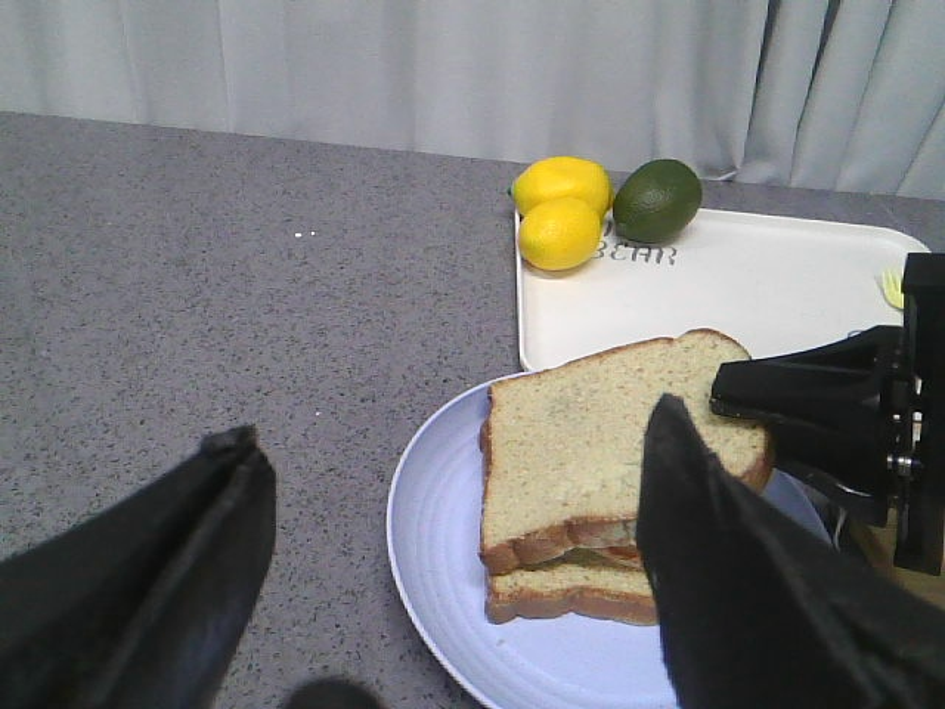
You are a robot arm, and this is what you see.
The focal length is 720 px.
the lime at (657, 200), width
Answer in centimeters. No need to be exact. 7 centimetres.
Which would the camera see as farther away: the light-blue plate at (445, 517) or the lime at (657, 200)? The lime.
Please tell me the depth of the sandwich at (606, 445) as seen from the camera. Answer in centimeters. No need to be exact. 35 centimetres.
